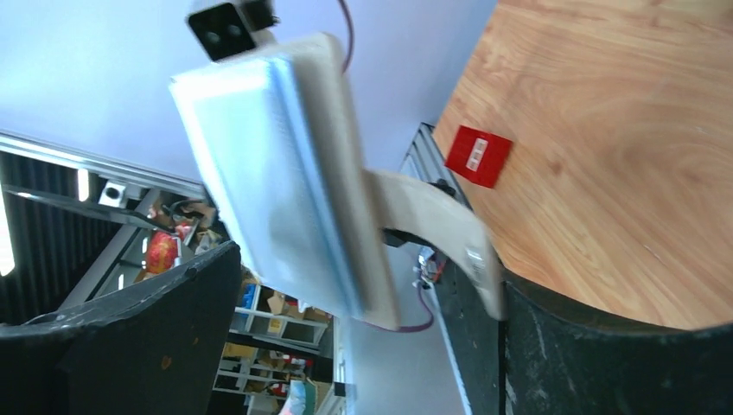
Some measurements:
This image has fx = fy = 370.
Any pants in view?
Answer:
No
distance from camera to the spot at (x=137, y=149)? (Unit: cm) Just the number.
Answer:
76.6
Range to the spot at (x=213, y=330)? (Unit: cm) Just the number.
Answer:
11.7
